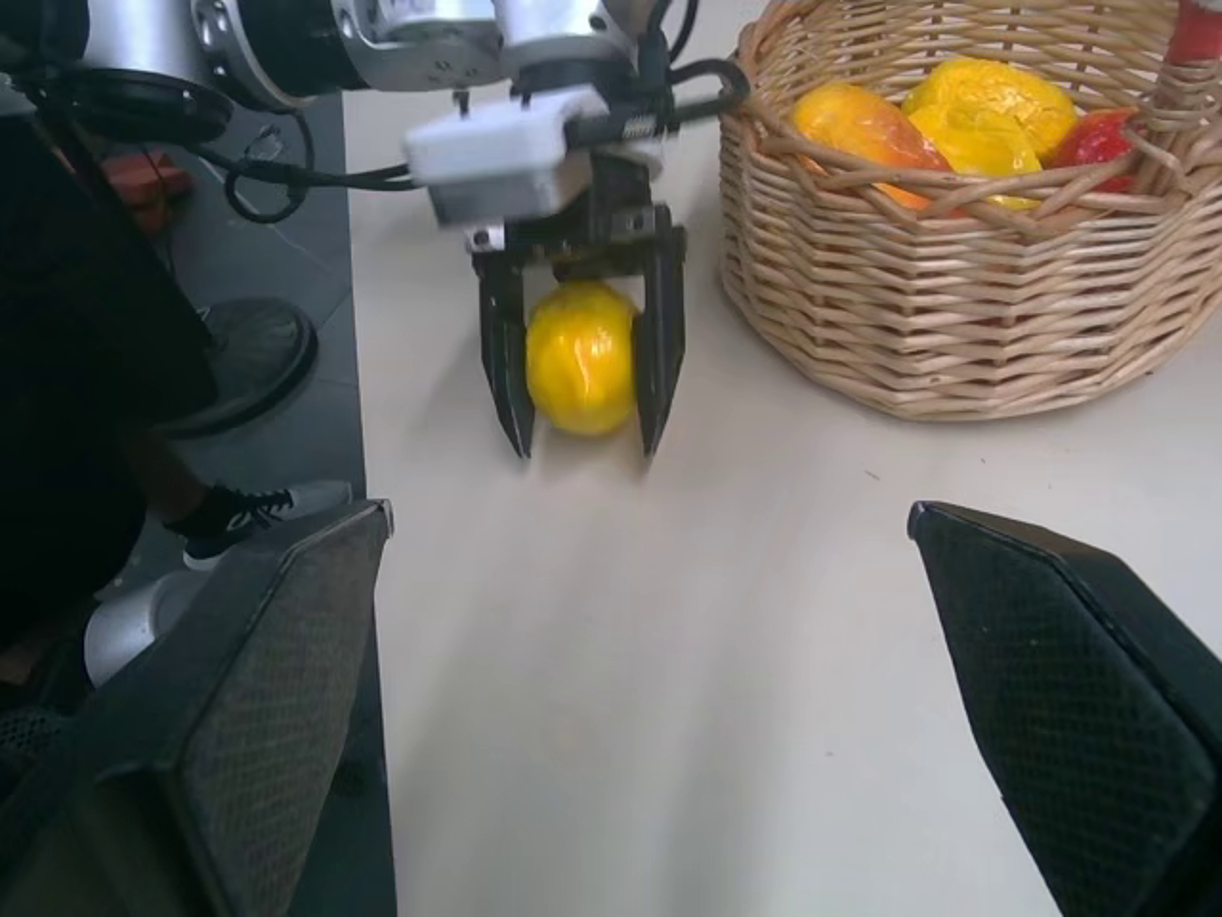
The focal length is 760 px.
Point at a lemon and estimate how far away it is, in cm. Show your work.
Location: (583, 356)
Opposite edges: (579, 436), (582, 279)
Span in pixels = sqrt((582 - 579)^2 + (436 - 279)^2) = 157 px
Physical span ≈ 5.9 cm
Depth = focal length * physical span / span in pixels = 760 * 5.9 / 157 = 28.6 cm
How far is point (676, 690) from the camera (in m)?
0.242
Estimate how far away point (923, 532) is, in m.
0.099
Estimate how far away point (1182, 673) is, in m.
0.060
